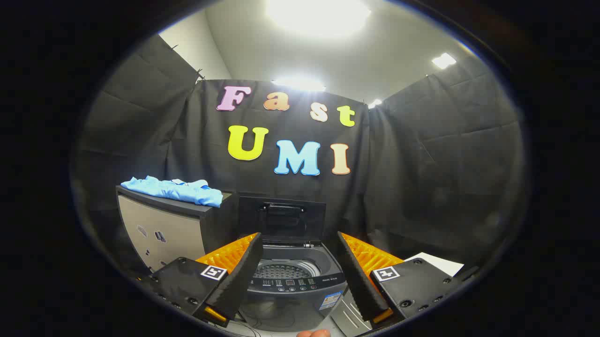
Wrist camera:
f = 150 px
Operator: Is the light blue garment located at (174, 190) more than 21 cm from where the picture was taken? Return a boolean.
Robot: true
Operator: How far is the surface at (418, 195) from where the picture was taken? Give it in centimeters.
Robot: 81.6
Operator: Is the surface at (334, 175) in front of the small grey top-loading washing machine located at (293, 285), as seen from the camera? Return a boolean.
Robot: false
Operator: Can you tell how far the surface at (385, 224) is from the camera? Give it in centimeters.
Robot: 99.7
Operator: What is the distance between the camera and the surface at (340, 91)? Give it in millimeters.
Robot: 2452
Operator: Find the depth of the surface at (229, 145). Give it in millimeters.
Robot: 1061
